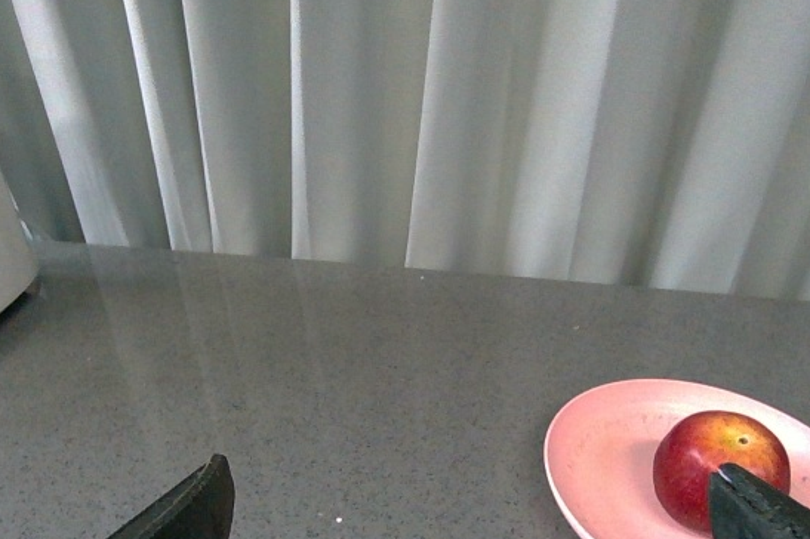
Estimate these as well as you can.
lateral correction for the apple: right
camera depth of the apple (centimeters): 37
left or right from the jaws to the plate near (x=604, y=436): right
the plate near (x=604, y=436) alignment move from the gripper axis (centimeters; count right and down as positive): 15, 22
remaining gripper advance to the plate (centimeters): 30
